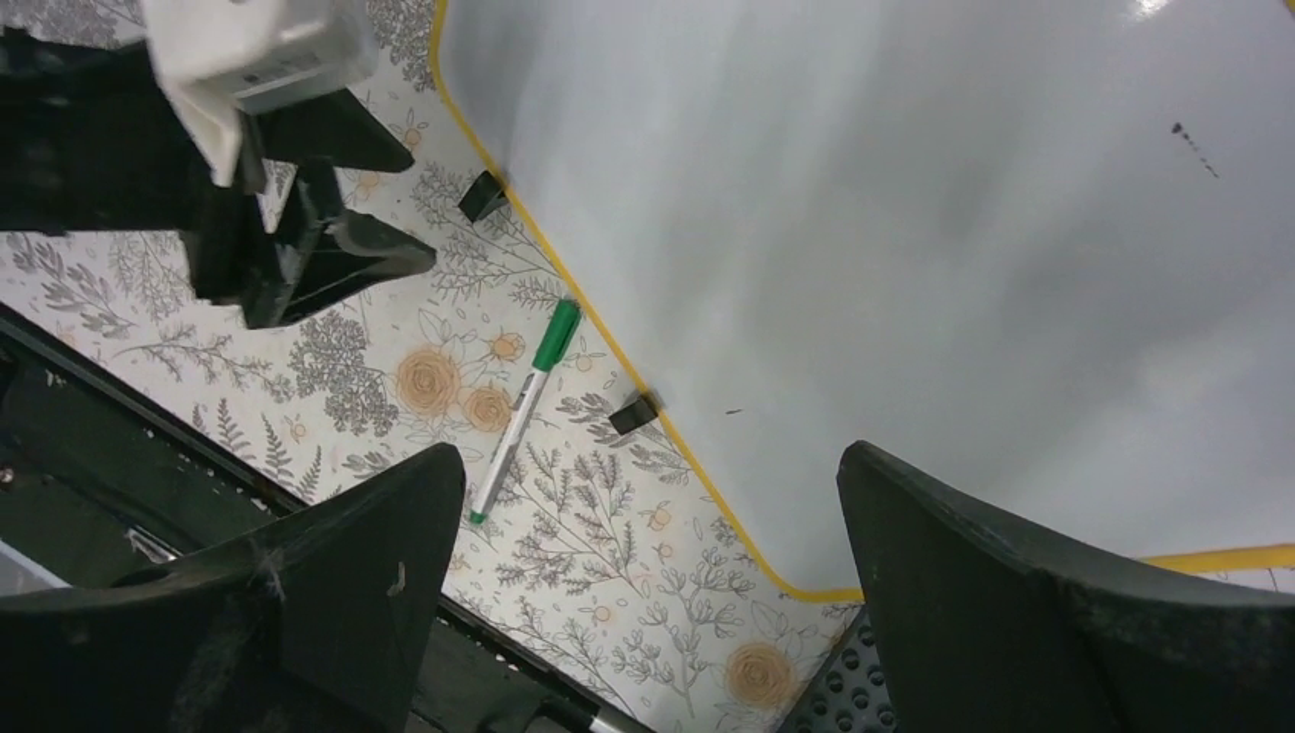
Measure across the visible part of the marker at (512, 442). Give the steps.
Physical span ≈ 14.2 cm
Opposite edges: (478, 523), (572, 301)
Span in pixels = √((572 - 478)² + (523 - 301)²) = 241 px
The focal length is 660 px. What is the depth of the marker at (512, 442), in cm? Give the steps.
Distance from the camera = focal length × physical span / span in pixels = 660 × 14.2 / 241 = 38.9 cm
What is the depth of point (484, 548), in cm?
40.0
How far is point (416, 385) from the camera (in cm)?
40.0
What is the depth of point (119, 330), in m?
0.426
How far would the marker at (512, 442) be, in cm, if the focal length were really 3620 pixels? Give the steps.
Distance from the camera = focal length × physical span / span in pixels = 3620 × 14.2 / 241 = 213.3 cm
